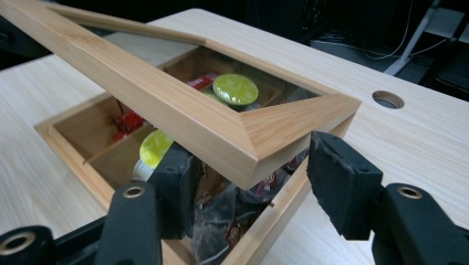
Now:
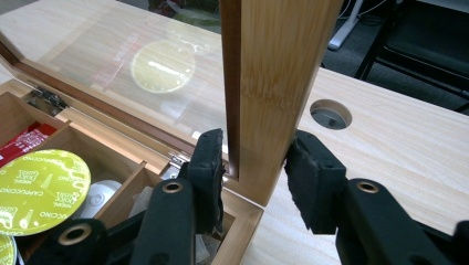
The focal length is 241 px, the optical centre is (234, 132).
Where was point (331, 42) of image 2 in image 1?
hidden
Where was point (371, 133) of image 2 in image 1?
[419, 114]
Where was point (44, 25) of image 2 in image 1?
[181, 29]
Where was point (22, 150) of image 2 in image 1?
[209, 80]
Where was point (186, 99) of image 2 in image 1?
hidden
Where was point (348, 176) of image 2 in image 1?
[400, 134]
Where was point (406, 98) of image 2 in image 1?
[450, 97]
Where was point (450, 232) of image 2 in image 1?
out of view
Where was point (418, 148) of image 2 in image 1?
[457, 127]
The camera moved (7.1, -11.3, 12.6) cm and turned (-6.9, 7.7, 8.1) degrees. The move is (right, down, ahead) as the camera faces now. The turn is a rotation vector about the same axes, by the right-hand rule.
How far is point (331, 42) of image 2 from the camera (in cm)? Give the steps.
Same point in image 1: hidden, so can't triangulate
Depth ~ 149.3 cm
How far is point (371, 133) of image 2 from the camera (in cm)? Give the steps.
Same point in image 1: (419, 114)
Lens distortion: small
With the camera's turn undone = (419, 114) rotated by (6.9, -7.7, -8.1) degrees = (369, 65)
Disparity in y = 65 - 133 = -68 px
Pixels from centre = 65 - 132 = -67 px
Depth = (focal length * move down - pixels from centre * move ahead) / disparity = (241 * (-11.3) - (-67) * 12.6) / (-68) = (-2723.3 - (-844.2)) / (-68) = -1879.1 / (-68) = 27.6 cm
